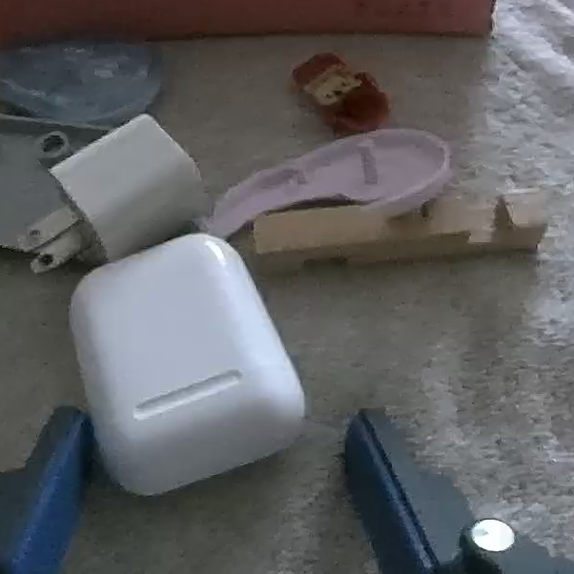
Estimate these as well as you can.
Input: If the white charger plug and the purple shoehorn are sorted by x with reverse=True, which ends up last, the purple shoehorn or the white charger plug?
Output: The white charger plug
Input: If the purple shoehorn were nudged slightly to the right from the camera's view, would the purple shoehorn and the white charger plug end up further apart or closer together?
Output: Further apart
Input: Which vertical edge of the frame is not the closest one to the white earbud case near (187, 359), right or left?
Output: Right
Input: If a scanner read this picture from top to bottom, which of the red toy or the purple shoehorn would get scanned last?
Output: The purple shoehorn
